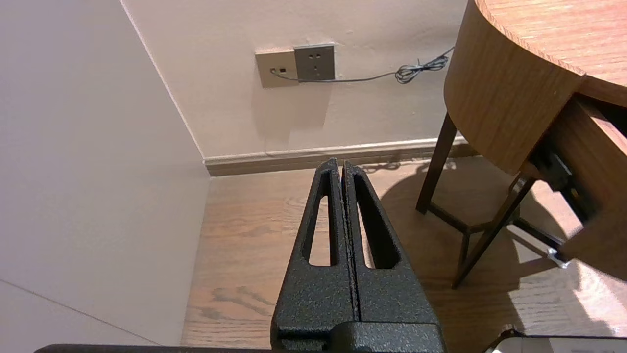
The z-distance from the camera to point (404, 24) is 64 cm.
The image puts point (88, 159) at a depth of 47 cm.
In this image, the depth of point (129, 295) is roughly 54 cm.
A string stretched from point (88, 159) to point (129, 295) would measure 23 cm.
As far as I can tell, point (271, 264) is 77 cm from the camera.
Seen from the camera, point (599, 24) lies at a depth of 35 cm.
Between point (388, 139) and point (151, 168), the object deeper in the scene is point (388, 139).
